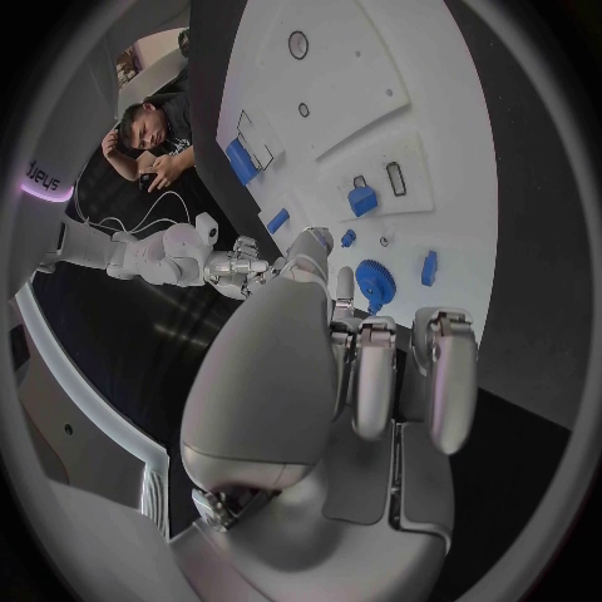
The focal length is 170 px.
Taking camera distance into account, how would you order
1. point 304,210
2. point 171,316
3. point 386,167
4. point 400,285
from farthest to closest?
1. point 171,316
2. point 304,210
3. point 400,285
4. point 386,167

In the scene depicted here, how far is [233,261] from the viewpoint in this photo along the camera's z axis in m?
0.282

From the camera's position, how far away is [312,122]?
0.125m

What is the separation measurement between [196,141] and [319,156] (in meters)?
0.469

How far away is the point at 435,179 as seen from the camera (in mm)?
92

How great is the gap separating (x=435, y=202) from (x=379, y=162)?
0.054 meters

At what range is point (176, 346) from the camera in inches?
42.56

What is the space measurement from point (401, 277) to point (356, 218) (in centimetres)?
8.1

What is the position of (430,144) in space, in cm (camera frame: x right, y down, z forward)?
(9.1, -8.9, 7.8)

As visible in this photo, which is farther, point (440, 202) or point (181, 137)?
point (181, 137)

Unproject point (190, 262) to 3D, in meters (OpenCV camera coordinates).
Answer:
(-0.223, -0.060, 0.286)

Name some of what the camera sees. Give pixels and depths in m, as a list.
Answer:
- gear (374,284): 0.206 m

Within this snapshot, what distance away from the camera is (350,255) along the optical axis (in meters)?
0.239

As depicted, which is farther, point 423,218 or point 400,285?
point 400,285

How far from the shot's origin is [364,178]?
13.3 cm

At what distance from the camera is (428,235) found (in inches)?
4.96

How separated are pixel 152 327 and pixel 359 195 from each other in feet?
4.799

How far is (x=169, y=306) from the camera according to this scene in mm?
1019
